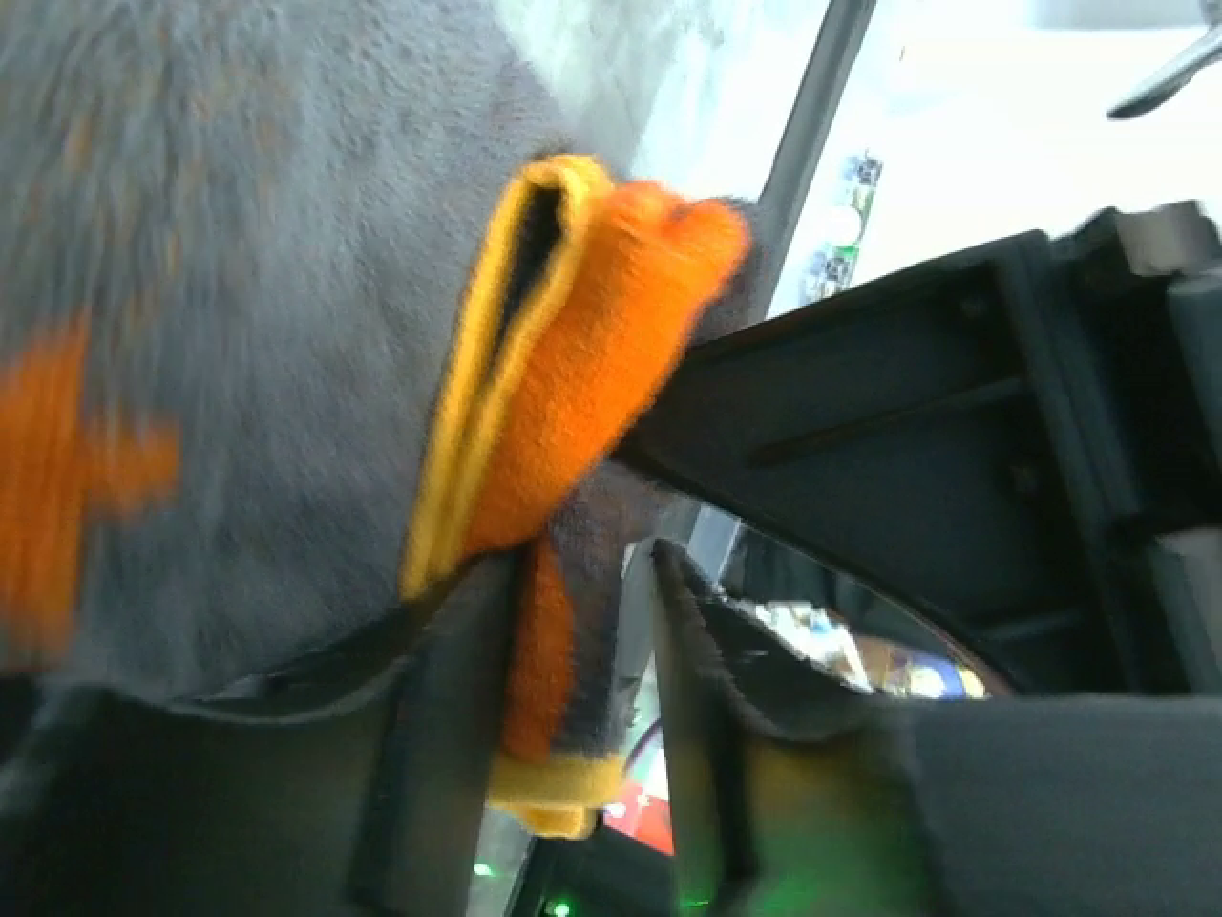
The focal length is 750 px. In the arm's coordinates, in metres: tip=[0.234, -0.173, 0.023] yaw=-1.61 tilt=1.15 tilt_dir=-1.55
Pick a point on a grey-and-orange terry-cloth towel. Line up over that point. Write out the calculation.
Grey-and-orange terry-cloth towel: at (596, 277)
Going straight down, the gripper lands at: (578, 552)
Error right in the picture: about 0.019 m
Error up in the picture: about 0.051 m
Picture right, in the arm's axes = (cos(yaw), sin(yaw)) = (cos(-1.61), sin(-1.61)) = (-0.039, -0.999)
Picture up, in the arm's axes = (-sin(yaw), cos(yaw)) = (0.999, -0.039)
Move = error right * picture right + error up * picture up = 0.019 * (-0.039, -0.999) + 0.051 * (0.999, -0.039) = (0.050, -0.021) m
Goal = tip + move = (0.234, -0.173) + (0.050, -0.021) = (0.284, -0.194) m
Distance to move = sqrt(0.050^2 + (-0.021)^2) = 0.054 m
Lined up before moving (within 0.02 m)? 0.054 >= 0.02, so no
